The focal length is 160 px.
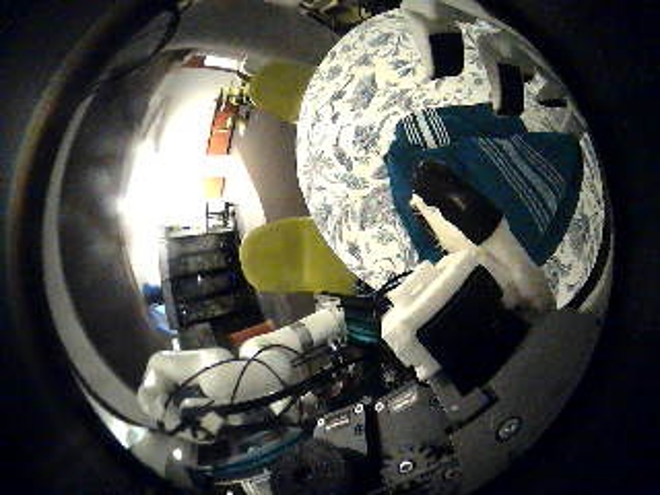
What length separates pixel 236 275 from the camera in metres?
3.412

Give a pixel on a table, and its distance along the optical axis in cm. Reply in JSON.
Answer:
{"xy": [345, 114], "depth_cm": 33.0}

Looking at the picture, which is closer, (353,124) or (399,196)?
(399,196)

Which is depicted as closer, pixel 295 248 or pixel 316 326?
pixel 316 326

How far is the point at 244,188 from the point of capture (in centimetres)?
328.0

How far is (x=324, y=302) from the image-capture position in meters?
0.556

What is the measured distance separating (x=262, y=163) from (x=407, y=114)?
9.612 ft

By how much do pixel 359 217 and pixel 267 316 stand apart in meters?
3.457

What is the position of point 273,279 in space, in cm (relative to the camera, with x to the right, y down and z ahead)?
(-33.7, 22.0, 92.6)

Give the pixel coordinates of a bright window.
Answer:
(155,196)

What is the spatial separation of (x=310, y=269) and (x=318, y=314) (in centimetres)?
52.6

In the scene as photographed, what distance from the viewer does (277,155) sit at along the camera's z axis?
217.1 cm

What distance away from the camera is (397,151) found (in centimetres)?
22.7

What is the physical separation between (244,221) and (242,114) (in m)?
3.133

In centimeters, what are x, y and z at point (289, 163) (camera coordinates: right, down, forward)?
(-51.7, -108.3, 195.9)

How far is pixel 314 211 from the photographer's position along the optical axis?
1.482 ft

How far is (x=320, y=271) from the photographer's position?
98.8 cm

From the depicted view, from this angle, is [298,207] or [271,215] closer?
[298,207]

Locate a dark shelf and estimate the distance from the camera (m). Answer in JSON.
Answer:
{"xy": [207, 279], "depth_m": 2.925}

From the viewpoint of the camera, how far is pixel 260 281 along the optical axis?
2.929ft
